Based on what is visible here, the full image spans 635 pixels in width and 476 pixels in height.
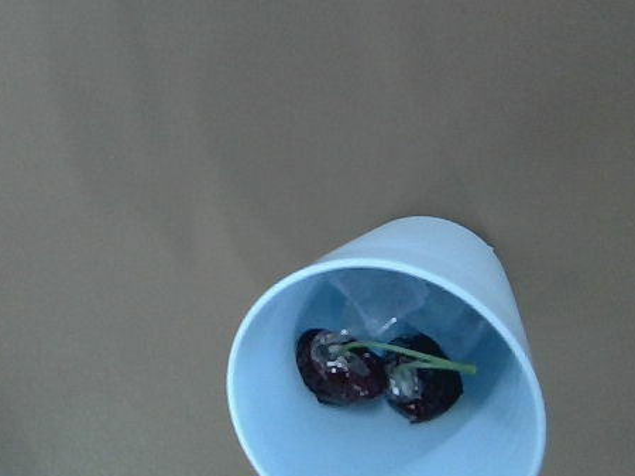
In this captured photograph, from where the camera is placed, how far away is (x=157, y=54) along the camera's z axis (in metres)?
0.238

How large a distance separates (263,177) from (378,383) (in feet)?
0.280

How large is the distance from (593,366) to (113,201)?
18.8 cm

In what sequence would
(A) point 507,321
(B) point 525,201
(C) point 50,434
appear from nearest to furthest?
(A) point 507,321
(B) point 525,201
(C) point 50,434

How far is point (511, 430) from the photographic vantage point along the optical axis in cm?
17.4

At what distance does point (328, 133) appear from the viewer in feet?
0.742

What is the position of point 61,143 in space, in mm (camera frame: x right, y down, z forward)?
(-104, -38, 262)

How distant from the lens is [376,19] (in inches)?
8.28

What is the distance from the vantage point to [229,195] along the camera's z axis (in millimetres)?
245

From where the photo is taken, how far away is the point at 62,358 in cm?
29.4

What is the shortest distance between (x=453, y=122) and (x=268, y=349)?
0.094m

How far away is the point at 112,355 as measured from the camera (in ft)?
0.934

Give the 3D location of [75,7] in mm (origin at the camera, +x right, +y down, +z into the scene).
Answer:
(-92, -87, 243)

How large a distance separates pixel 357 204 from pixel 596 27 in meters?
0.093

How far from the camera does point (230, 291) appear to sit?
25.7cm

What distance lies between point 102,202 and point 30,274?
0.179 feet

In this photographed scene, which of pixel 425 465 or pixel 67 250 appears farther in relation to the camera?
pixel 67 250

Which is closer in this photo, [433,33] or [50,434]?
[433,33]

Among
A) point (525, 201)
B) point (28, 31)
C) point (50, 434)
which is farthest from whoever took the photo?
point (50, 434)

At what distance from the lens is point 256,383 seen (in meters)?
0.180

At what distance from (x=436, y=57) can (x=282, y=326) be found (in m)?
0.098

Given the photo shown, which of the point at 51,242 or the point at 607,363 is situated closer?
the point at 607,363

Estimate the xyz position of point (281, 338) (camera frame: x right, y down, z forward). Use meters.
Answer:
(-0.010, 0.029, 0.191)
